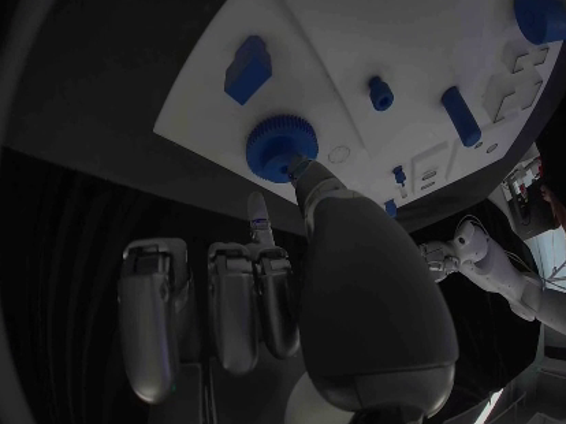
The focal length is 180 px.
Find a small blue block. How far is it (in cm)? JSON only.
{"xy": [248, 66], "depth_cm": 6.8}
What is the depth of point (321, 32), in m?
0.07
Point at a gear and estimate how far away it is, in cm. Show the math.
Location: (280, 147)
Opposite edges: (251, 171), (308, 122)
Span in pixels = √((308 - 251)² + (171 - 122)²) = 75 px
Real span ≈ 5.6 cm
Distance from the camera = focal length · real span / span in pixels = 180 · 5.6 / 75 = 13.4 cm
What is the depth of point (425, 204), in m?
0.40
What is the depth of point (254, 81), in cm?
7.4
